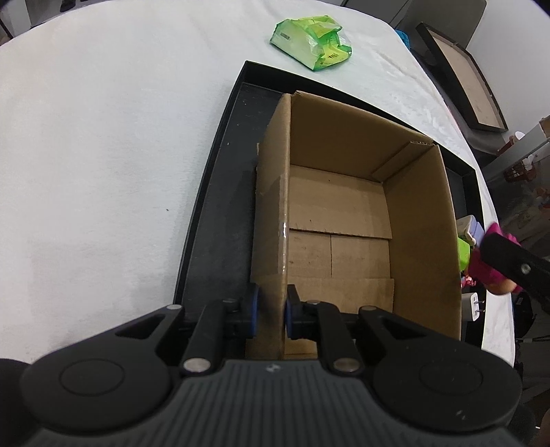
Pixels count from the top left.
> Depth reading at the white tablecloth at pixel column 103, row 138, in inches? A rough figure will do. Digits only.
8
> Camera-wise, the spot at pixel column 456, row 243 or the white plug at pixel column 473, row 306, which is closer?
spot at pixel column 456, row 243
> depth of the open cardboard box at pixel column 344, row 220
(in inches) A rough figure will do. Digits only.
9
